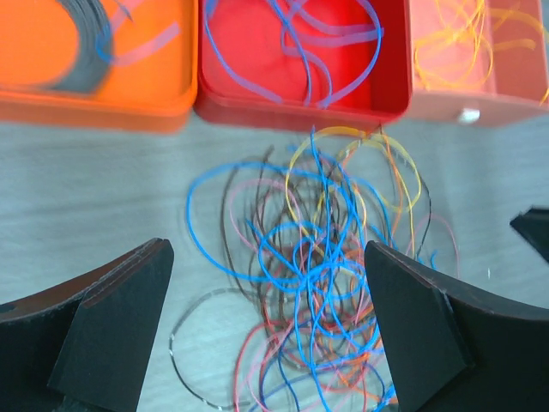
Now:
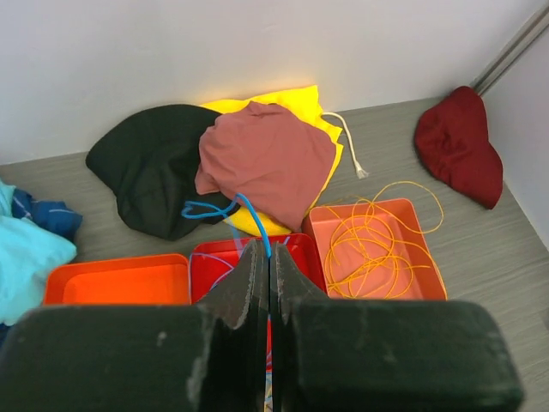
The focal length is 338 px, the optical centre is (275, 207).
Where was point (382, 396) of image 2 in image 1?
on the gripper
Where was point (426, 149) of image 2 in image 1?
out of view
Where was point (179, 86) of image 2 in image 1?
out of view
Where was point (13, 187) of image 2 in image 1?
out of view
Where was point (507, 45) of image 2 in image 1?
out of view
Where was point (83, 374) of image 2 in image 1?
on the gripper
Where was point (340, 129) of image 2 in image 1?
out of view
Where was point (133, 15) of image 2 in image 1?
out of view
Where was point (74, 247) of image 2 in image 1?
out of view
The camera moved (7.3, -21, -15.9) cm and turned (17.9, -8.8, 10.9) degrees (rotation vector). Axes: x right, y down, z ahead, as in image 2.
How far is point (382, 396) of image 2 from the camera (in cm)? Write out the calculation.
In image 1: it moves with the camera, so can't triangulate
Estimated depth ~ 2.9 cm
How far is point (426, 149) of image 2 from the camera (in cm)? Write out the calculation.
In image 1: out of view, so can't triangulate
Estimated depth ~ 67.1 cm
